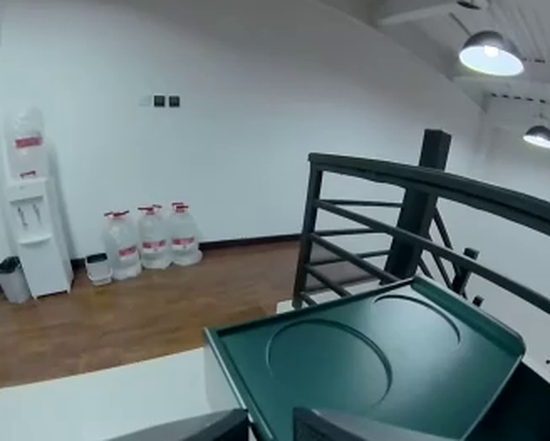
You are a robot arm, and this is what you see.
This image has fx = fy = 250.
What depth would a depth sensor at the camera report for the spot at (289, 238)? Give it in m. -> 2.71 meters from the camera.
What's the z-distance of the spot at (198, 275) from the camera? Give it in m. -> It's about 1.89 meters away.
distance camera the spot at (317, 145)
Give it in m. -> Maybe 2.62 meters.
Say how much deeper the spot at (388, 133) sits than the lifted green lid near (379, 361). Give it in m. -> That's about 2.85 meters.
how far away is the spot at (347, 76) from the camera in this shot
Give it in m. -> It's roughly 2.61 meters from the lens.
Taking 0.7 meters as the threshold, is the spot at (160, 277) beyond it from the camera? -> yes
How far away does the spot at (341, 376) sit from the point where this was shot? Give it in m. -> I'd say 0.13 meters.
